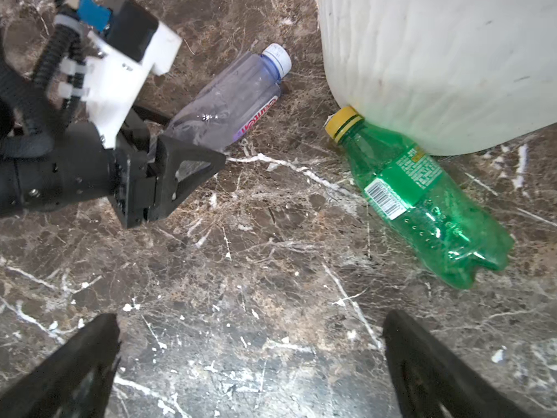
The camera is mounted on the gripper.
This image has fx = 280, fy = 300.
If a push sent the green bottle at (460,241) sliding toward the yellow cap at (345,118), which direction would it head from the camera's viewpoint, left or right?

Left

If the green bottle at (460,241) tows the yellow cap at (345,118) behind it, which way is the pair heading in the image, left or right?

Right

